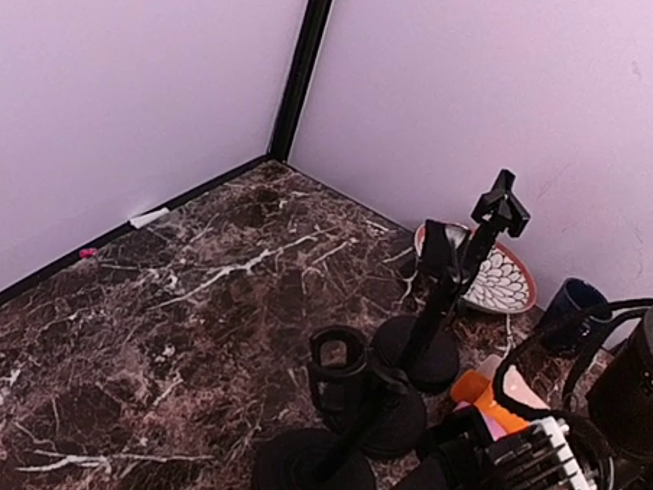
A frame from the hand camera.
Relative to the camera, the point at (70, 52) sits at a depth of 16.6 in.
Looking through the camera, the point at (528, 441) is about 5.9 in away.
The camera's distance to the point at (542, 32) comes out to 25.5 in.
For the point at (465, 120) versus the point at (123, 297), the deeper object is the point at (465, 120).
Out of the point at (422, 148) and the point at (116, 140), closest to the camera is the point at (116, 140).
